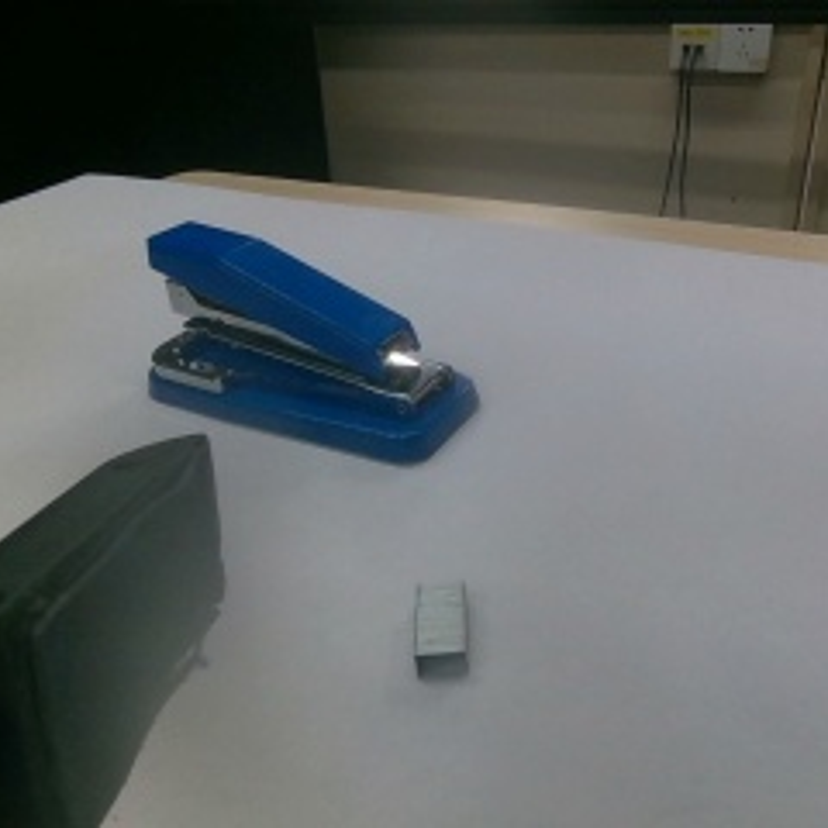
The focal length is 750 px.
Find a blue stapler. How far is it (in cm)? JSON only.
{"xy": [294, 360], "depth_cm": 27.5}
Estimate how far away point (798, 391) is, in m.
0.279
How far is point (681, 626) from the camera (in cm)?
19.1
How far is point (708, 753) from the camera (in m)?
0.161
